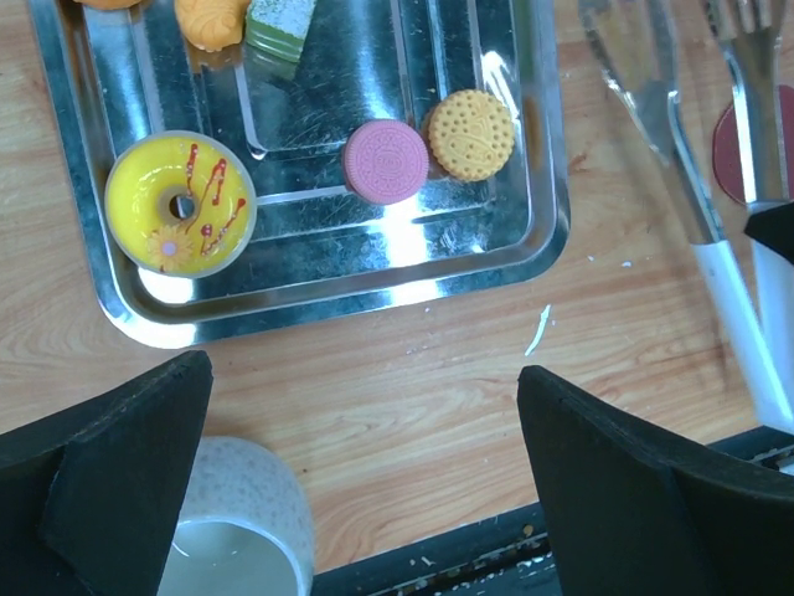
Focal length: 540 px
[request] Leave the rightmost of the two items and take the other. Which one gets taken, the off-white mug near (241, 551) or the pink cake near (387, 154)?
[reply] The off-white mug
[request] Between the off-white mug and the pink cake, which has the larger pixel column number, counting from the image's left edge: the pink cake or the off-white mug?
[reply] The pink cake
